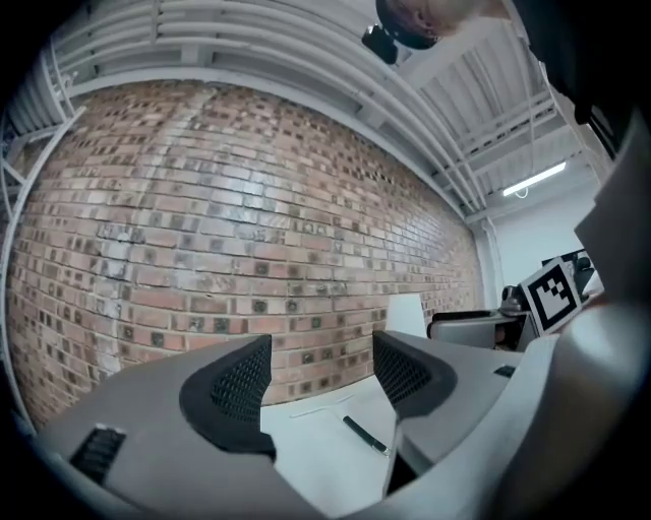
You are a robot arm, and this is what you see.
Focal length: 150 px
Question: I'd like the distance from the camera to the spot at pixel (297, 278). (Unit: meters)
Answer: 0.535 m

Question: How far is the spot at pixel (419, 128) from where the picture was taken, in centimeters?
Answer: 101.2 cm

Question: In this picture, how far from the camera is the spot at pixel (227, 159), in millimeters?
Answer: 487 mm

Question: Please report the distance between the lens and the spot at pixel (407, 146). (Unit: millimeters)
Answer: 1448 mm

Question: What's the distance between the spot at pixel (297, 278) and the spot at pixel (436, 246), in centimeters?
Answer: 132.5 cm

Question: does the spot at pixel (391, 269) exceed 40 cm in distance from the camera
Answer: yep

